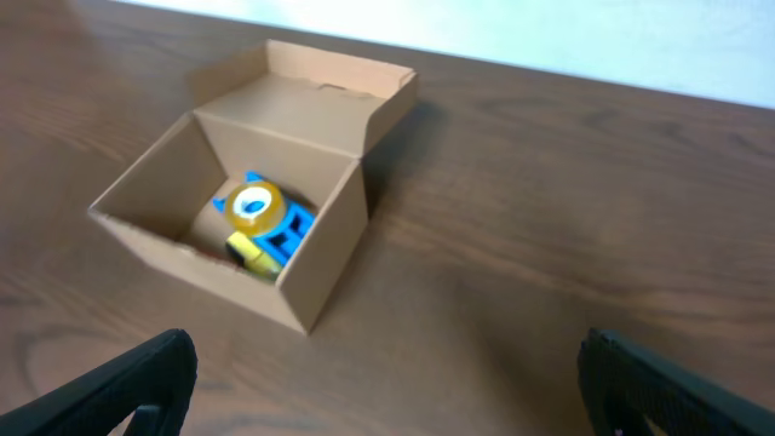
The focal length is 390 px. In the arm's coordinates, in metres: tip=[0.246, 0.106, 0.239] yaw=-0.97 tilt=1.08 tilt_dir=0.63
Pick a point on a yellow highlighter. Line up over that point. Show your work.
Yellow highlighter: pixel (259, 264)
Going straight down, the gripper lands: below the picture
Error right in the picture ~ -0.134 m
Error up in the picture ~ 0.161 m
Picture right, in the arm's axes = (cos(yaw), sin(yaw)) = (cos(-0.97), sin(-0.97)) = (0.565, -0.825)
Picture up, in the arm's axes = (-sin(yaw), cos(yaw)) = (0.825, 0.565)
Move = error right * picture right + error up * picture up = -0.134 * (0.565, -0.825) + 0.161 * (0.825, 0.565) = (0.057, 0.202) m
Target = tip + move = (0.246, 0.106) + (0.057, 0.202) = (0.303, 0.308) m
Length of the move = sqrt(0.057**2 + 0.202**2) = 0.210 m
Lined up before the move (within 0.02 m)? 0.210 >= 0.02, so no
